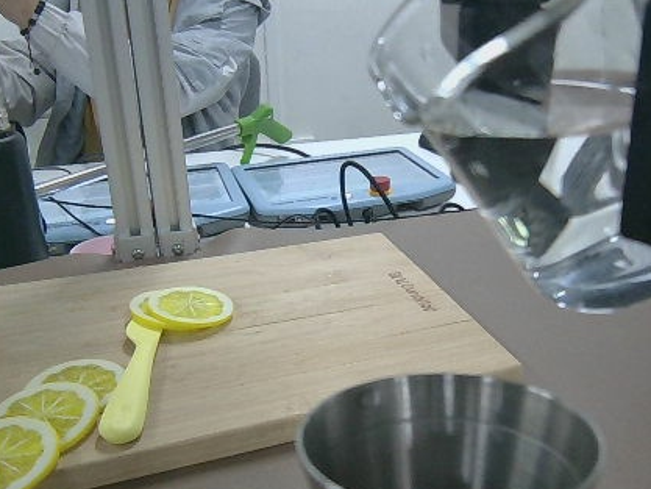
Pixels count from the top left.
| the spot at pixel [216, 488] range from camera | 373 mm |
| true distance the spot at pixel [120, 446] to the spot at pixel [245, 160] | 868 mm |
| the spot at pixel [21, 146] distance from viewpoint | 746 mm |
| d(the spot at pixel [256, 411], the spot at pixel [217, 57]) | 1028 mm |
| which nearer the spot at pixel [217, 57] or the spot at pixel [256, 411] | The spot at pixel [256, 411] |
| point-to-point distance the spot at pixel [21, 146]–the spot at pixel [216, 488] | 497 mm |
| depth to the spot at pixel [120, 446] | 380 mm |
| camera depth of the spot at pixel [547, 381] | 452 mm |
